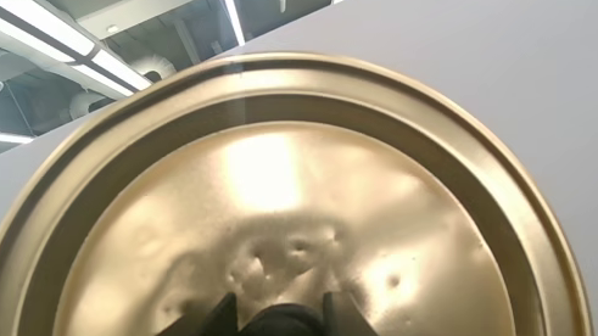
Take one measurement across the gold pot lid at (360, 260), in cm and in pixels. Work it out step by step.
Actual span ≈ 16.3 cm
Edges: (3, 222), (581, 285)
Apparent span = √((581 − 3)² + (285 − 222)²) = 581 px
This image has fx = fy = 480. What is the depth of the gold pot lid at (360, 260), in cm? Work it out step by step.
Depth = focal length × actual span / apparent span = 480 × 16.3 / 581 = 13.5 cm
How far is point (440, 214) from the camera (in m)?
0.139
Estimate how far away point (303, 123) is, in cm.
14.3
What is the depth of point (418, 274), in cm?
13.6
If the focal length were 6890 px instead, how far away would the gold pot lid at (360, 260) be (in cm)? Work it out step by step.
Depth = focal length × actual span / apparent span = 6890 × 16.3 / 581 = 193.3 cm
